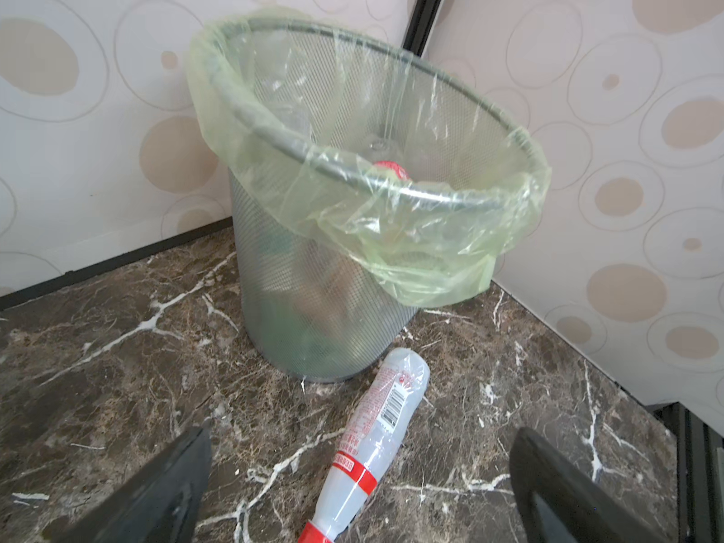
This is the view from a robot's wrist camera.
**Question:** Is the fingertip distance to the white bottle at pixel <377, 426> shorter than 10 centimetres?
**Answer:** No

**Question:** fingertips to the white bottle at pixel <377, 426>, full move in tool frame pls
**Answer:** Right 2.0 centimetres, down 18.0 centimetres and forward 14.6 centimetres

